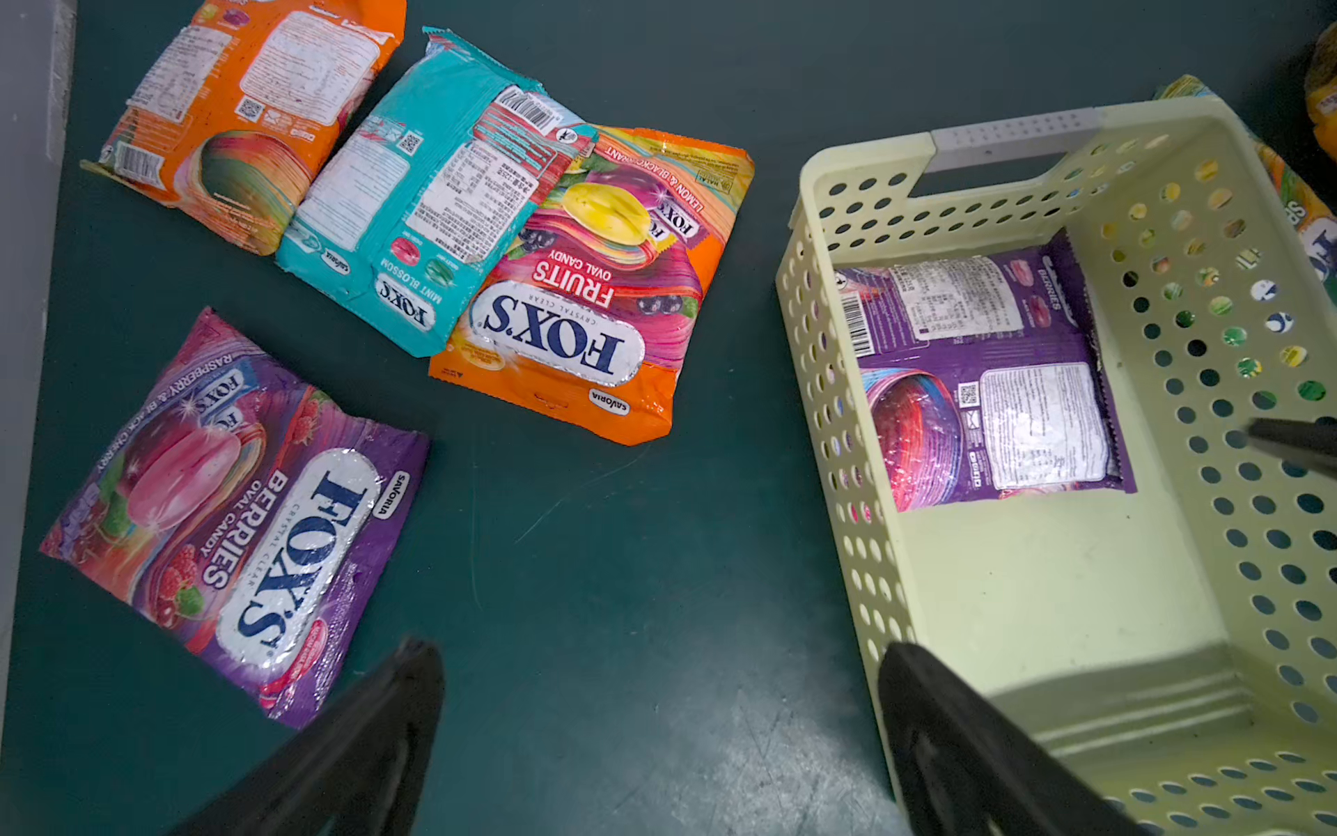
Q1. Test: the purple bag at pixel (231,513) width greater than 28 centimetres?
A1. no

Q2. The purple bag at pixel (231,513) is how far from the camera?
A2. 21.7 centimetres

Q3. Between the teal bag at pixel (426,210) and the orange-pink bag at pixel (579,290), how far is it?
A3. 9.2 centimetres

